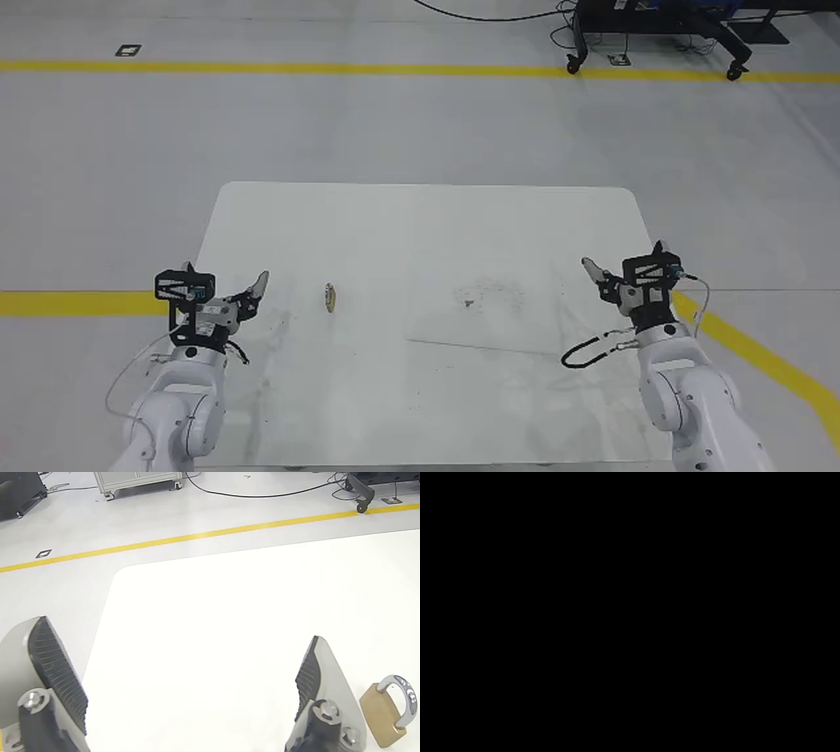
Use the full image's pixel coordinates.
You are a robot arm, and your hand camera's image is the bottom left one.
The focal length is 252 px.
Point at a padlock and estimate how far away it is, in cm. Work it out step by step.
Position in the image: (384, 716)
Edges: (377, 683), (404, 734)
Apparent span = sqrt((404 - 377)^2 + (734 - 683)^2) = 58 px
True span ≈ 4.3 cm
Depth = focal length * true span / apparent span = 252 * 4.3 / 58 = 18.7 cm
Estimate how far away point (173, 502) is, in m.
2.616
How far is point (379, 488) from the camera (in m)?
2.074
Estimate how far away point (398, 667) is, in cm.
25.3
